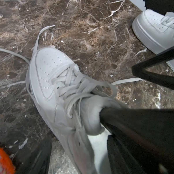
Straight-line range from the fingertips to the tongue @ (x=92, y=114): 3 cm.
